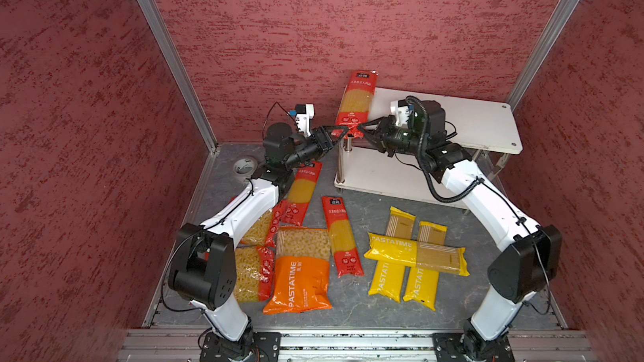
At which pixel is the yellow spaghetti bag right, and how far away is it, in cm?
(421, 284), 84.7 cm
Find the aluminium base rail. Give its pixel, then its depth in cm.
(307, 360), 74.1 cm
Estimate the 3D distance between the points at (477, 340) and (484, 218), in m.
0.336
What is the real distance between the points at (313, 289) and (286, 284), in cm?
8.0
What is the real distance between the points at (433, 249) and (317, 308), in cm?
39.1
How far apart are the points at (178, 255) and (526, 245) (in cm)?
56.1
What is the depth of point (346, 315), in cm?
81.2
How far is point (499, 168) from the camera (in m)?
0.820
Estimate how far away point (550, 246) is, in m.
0.464
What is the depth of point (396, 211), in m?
1.009
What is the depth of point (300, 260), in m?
0.865
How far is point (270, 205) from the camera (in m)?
0.617
